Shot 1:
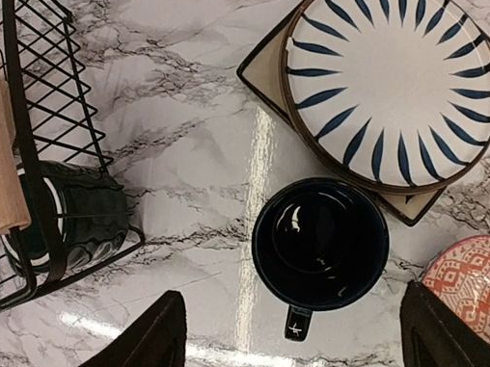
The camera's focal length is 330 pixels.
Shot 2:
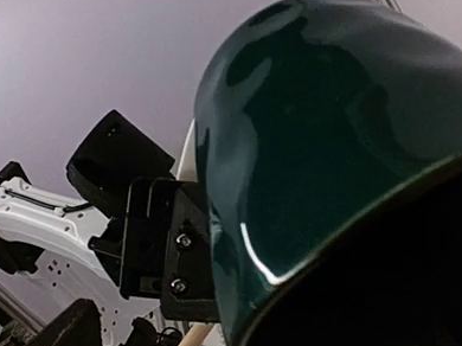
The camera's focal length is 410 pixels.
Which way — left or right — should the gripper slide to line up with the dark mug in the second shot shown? right
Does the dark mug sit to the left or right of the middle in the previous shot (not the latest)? right
